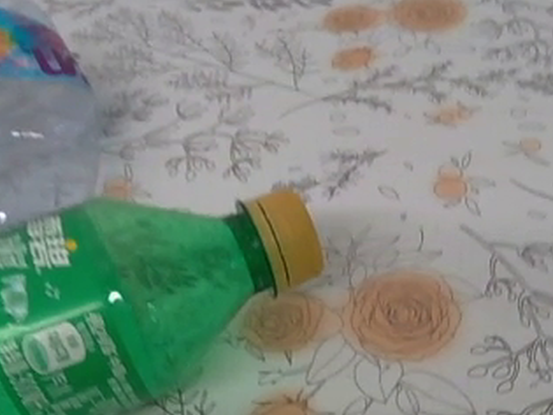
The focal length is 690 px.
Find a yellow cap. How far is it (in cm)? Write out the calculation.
Location: (280, 213)
Endpoints: (270, 194), (305, 282)
Apparent size = √((305 − 270)² + (282 − 194)²) = 95 px
Physical size ≈ 2.9 cm
Distance from the camera = focal length × physical size ÷ apparent size = 690 × 2.9 ÷ 95 = 21.1 cm
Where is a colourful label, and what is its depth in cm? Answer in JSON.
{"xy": [53, 322], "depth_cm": 17.5}
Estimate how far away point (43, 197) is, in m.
0.262
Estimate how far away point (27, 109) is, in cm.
26.9
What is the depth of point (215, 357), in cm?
22.9
